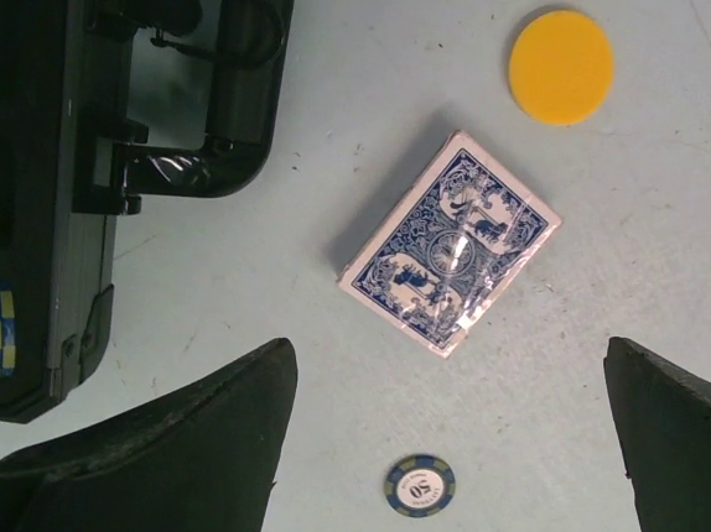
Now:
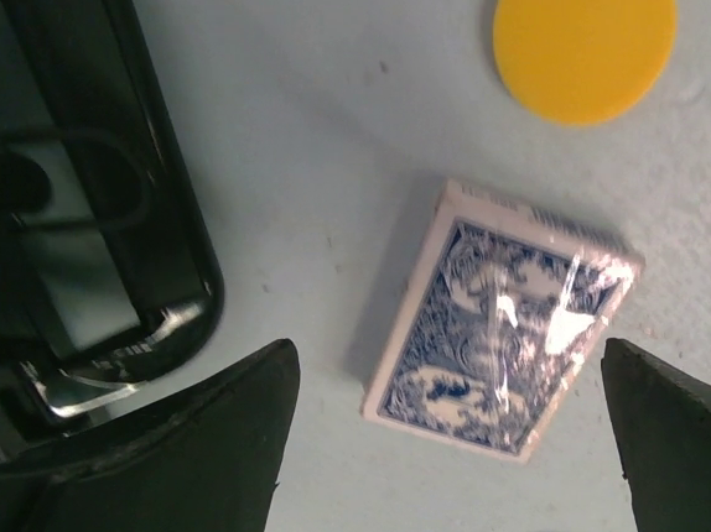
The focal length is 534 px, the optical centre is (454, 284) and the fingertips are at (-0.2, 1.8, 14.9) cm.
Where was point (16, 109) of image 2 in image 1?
out of view
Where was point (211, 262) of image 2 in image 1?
[271, 129]
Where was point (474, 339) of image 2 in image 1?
[443, 241]
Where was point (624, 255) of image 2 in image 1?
[553, 213]
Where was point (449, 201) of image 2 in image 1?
[460, 134]
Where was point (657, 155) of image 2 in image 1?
[581, 161]
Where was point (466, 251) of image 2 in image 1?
[460, 173]
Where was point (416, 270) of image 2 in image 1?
[424, 175]
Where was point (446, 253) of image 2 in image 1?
[447, 169]
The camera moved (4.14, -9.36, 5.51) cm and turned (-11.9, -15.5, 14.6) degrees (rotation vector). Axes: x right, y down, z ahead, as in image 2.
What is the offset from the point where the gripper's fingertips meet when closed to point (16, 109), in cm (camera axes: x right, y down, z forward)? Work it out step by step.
In image 1: out of view, so can't triangulate
Depth by eye ≈ 13.9 cm
Right of the camera ≈ -11.6 cm
Down from the camera ≈ -4.6 cm
Offset = (right, down, depth) − fingertips = (-11.6, -4.6, 13.9) − (-0.2, 1.8, 14.9) = (-11.4, -6.4, -1.0) cm
Would the fingertips close on that exact spot? no
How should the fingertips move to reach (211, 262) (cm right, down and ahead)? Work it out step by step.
In image 1: (271, 129)
Lens distortion: small
Corrected for the turn = (271, 129) rotated by (11.9, 15.5, -14.6) degrees = (366, 50)
Disparity in y = 50 − 262 = -212 px
Pixels from centre = 50 − 284 = -234 px
Depth = (focal length × move down − pixels from centre × move ahead) ÷ disparity = (534 × (-9.36) − (-234) × 5.51) ÷ (-212) = (-4998.24 − (-1289.34)) ÷ (-212) = -3708.9 ÷ (-212) = 17.5 cm
Right of the camera = (x − centre x) × depth ÷ focal length = (211 − 454) × 17.5 ÷ 534 = -8.0 cm
Down from the camera = (y − centre y) × depth ÷ focal length = (262 − 284) × 17.5 ÷ 534 = -0.7 cm
Offset = (right, down, depth) − fingertips = (-8.0, -0.7, 17.5) − (-0.2, 1.8, 14.9) = (-7.8, -2.5, 2.6) cm
Would the fingertips close on that exact spot? no
